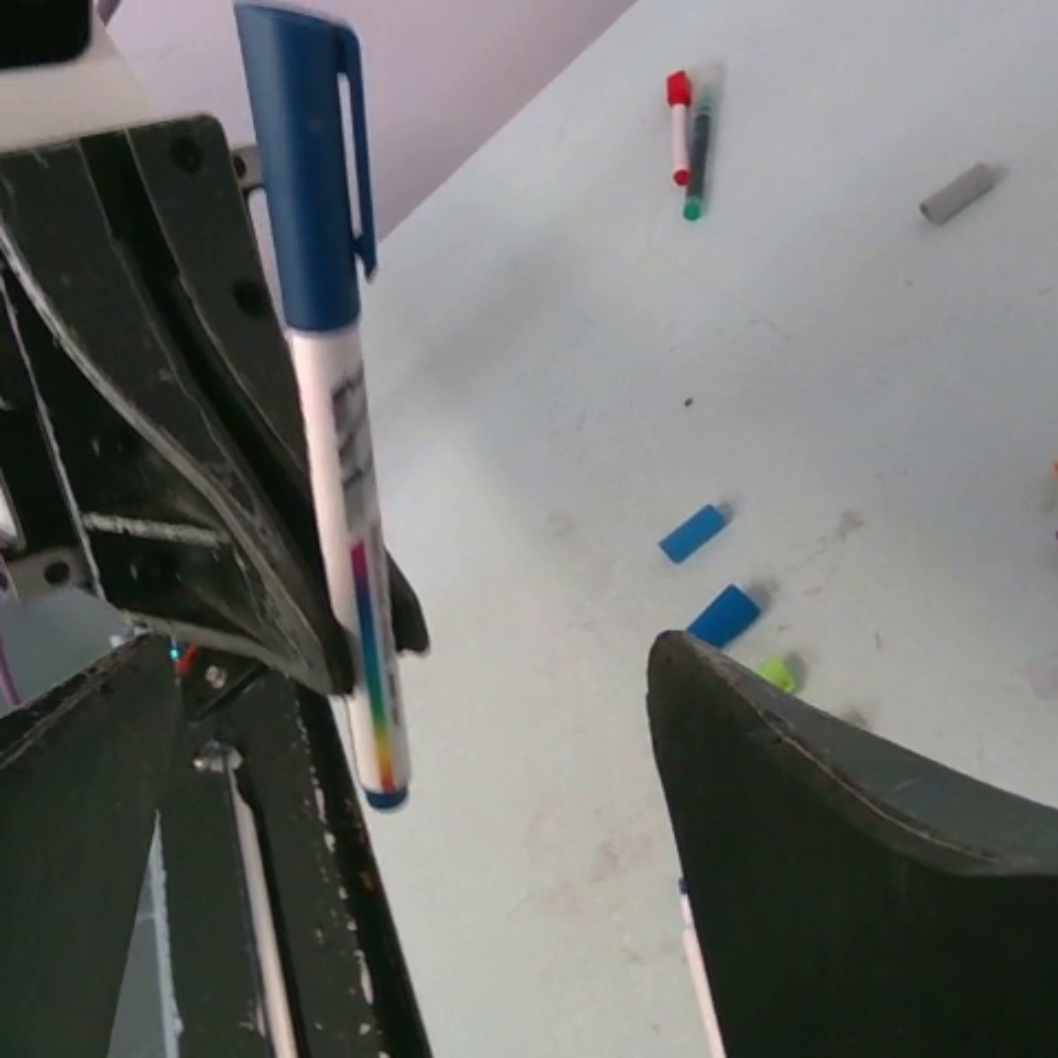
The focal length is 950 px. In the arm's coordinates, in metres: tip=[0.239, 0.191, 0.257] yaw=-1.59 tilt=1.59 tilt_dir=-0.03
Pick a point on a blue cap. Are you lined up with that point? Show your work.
Blue cap: pixel (298, 45)
Spot straight below the gripper: (889, 989)
Offset right in the image ≈ 0.036 m, after correcting for the viewing angle (in raw pixels, the point is left of the landing spot)
Offset up in the image ≈ 0.036 m
Image right, in the arm's axes = (cos(yaw), sin(yaw)) = (cos(-1.59), sin(-1.59)) = (-0.019, -1.000)
Image up, in the arm's axes = (-sin(yaw), cos(yaw)) = (1.000, -0.019)
Move = offset right × image right + offset up × image up = 0.036 × (-0.019, -1.000) + 0.036 × (1.000, -0.019) = (0.035, -0.037) m
Goal = tip + move = (0.239, 0.191) + (0.035, -0.037) = (0.274, 0.154) m
Distance to move = √(0.035² + (-0.037)²) = 0.051 m
Lined up (within 0.02 m)? 0.051 ≥ 0.02, so no
